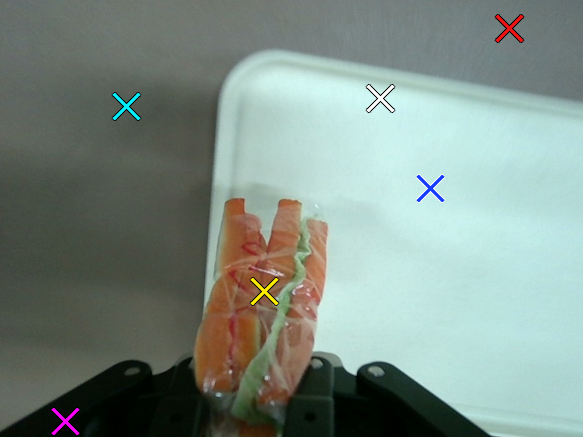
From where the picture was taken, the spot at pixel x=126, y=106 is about 22.0 centimeters away.
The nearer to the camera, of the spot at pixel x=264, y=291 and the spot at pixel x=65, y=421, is the spot at pixel x=65, y=421.
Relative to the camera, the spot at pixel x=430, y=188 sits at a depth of 23.4 centimeters.
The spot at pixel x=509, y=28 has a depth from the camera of 20.0 centimeters.
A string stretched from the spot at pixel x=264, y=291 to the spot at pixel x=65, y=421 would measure 6.4 centimeters.
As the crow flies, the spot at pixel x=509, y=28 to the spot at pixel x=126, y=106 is 23.2 centimeters.
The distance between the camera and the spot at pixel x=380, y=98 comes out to 21.4 centimeters.
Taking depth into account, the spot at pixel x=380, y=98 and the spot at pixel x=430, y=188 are 6.8 centimeters apart.
